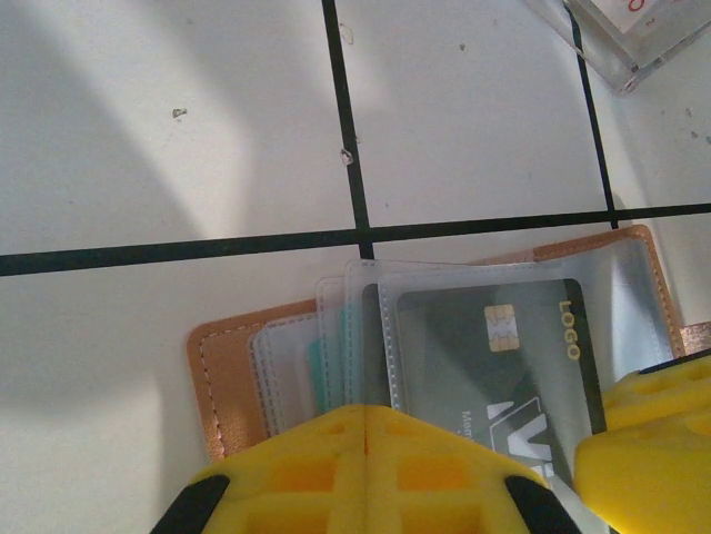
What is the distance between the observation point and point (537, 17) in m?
0.153

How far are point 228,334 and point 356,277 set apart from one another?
1.34 inches

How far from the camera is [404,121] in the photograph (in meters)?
0.124

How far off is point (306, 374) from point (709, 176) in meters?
0.194

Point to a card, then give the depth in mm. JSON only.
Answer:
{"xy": [489, 346], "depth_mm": 108}

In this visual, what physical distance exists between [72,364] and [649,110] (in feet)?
0.691

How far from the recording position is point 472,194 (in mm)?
130

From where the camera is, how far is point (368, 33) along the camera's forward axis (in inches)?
4.82

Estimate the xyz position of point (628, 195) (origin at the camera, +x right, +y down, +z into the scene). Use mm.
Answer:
(102, -27, 161)

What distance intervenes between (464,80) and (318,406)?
105 mm

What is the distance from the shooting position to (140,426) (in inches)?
3.44

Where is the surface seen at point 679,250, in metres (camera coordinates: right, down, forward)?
(0.127, -0.007, 0.170)

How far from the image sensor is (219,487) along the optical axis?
0.061 m

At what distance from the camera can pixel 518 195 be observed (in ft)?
0.453

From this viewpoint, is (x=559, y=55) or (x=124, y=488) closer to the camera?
(x=124, y=488)

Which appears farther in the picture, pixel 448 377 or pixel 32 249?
pixel 448 377

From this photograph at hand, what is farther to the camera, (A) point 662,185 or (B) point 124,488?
(A) point 662,185

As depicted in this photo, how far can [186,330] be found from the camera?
0.306 feet
